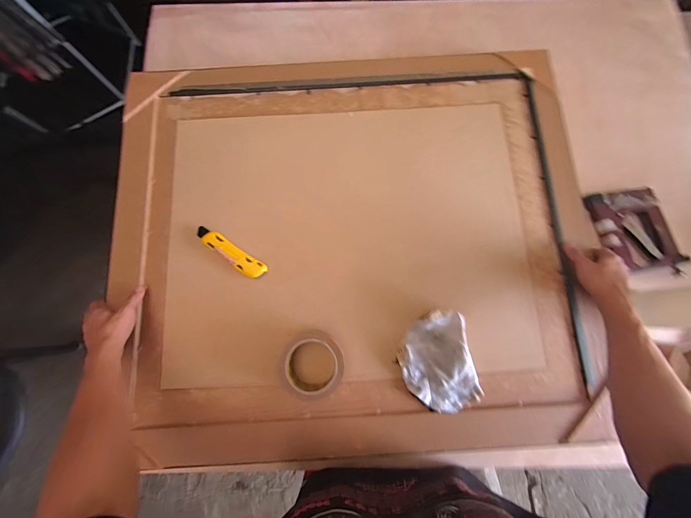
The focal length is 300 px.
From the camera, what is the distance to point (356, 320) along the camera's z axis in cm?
52.3

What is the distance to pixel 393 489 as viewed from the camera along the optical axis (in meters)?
0.407

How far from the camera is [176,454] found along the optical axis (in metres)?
0.479

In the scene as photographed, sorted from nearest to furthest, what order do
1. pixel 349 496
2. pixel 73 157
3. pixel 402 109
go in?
pixel 349 496
pixel 402 109
pixel 73 157

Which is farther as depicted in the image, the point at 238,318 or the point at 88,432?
the point at 238,318

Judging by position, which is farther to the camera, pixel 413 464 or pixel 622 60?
pixel 622 60

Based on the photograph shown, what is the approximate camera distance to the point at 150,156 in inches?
23.14

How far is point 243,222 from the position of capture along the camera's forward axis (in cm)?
56.1

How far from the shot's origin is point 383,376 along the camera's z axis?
1.645 feet

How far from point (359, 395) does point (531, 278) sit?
1.219 ft

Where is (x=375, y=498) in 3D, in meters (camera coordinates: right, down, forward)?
(0.039, 0.305, 0.376)

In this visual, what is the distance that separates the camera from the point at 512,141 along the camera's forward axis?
0.593 meters

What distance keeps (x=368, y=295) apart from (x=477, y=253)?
22.1cm

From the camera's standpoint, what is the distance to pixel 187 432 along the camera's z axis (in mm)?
487

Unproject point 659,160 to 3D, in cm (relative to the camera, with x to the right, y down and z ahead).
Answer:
(67.1, -21.1, 63.2)

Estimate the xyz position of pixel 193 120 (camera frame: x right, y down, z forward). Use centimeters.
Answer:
(-31.6, -28.7, 61.4)

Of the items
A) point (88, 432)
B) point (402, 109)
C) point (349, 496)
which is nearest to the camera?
point (88, 432)

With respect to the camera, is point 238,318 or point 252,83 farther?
point 252,83

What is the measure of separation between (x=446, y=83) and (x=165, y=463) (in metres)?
0.875

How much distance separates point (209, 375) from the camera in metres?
0.507

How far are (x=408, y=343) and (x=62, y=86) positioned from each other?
5.797 ft

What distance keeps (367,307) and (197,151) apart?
458 millimetres

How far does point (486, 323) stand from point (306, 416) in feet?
1.161
